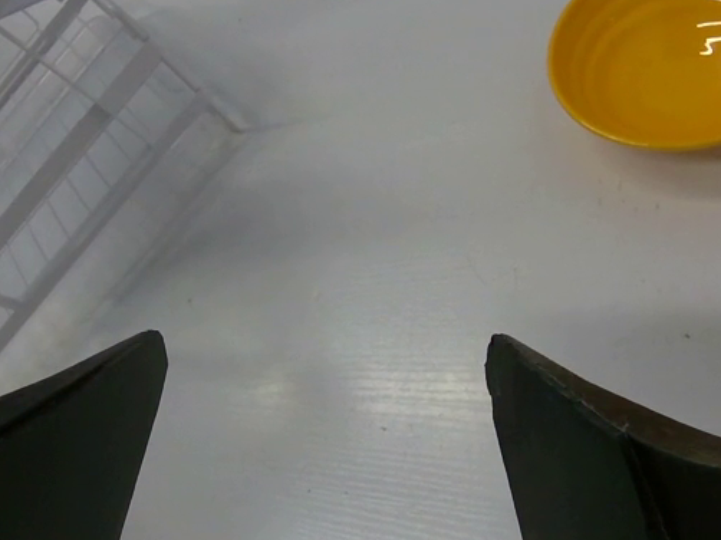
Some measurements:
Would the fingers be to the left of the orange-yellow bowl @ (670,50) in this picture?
yes
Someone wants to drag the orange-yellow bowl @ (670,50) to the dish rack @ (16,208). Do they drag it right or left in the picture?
left
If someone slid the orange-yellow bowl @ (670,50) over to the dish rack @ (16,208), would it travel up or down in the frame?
down
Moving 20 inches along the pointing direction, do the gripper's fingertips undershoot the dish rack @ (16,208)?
no
